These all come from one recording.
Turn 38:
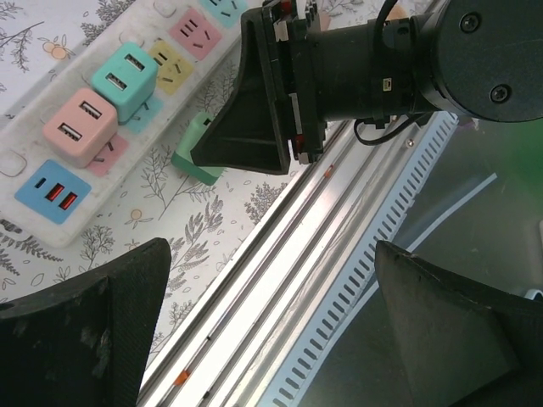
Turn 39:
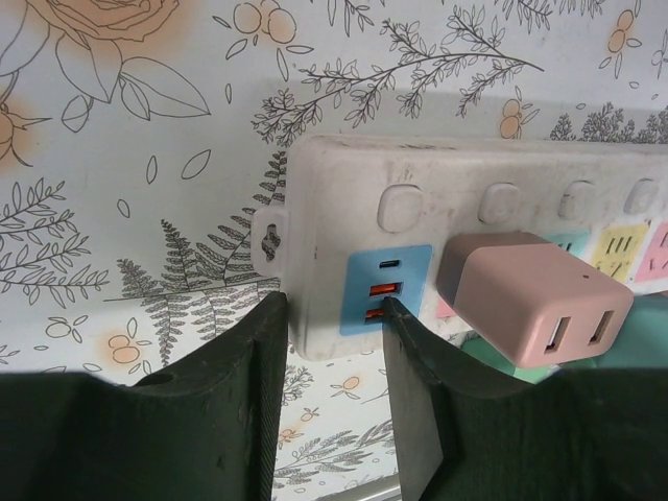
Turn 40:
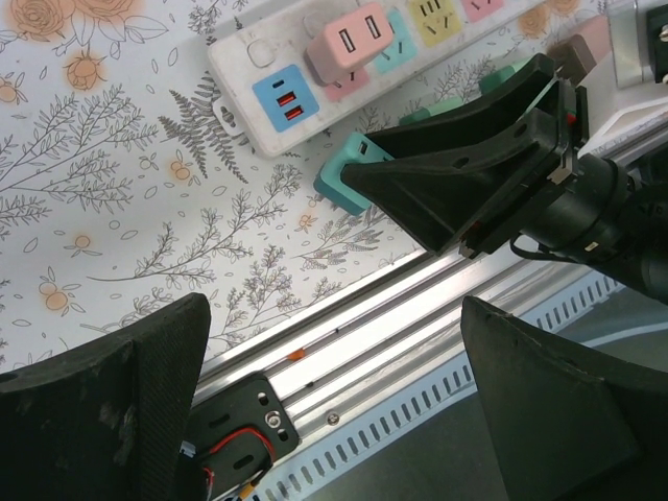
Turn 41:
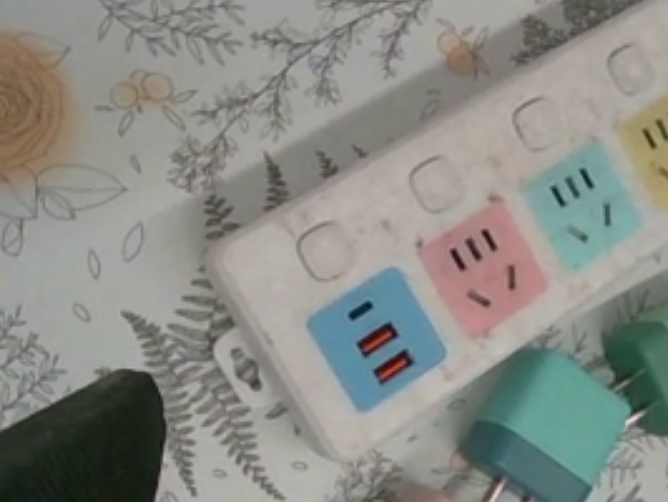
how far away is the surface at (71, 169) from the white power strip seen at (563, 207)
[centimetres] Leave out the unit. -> 15.7
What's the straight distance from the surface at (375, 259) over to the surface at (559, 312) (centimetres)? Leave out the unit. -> 6.5
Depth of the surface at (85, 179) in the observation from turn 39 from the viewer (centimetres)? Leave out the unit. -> 12.1
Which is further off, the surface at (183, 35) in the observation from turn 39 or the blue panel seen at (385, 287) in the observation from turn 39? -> blue panel seen at (385, 287) in the observation from turn 39
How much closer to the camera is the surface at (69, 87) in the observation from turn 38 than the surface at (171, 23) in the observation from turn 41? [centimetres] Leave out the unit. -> 9.0
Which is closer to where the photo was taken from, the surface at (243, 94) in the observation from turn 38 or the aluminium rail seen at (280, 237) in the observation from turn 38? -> surface at (243, 94) in the observation from turn 38
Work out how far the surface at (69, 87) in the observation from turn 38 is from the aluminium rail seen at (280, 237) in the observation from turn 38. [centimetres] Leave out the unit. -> 21.6
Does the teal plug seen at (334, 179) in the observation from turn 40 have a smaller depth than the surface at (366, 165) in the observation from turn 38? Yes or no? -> Yes.
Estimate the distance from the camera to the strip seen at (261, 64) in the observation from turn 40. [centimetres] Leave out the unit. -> 25.8
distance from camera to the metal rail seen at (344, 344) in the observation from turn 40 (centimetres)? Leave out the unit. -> 33.5
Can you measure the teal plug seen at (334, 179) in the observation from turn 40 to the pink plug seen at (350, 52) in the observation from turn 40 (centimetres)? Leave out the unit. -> 8.1
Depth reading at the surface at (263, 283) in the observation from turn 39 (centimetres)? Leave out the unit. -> 16.1
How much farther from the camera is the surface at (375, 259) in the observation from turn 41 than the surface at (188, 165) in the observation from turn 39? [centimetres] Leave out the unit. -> 17.3
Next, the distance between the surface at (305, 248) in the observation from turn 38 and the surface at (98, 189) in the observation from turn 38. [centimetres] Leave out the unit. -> 19.9
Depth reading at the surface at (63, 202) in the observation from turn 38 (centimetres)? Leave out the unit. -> 22.9
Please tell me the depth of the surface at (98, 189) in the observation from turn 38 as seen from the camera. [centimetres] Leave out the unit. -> 23.8
